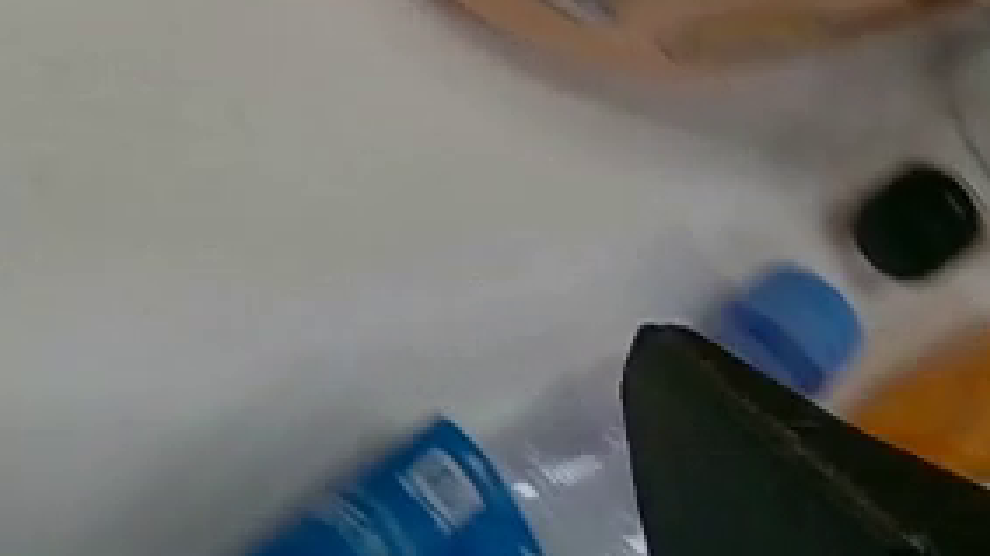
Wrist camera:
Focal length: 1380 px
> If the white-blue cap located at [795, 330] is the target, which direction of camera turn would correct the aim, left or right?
right
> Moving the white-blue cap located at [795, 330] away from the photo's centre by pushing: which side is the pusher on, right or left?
left
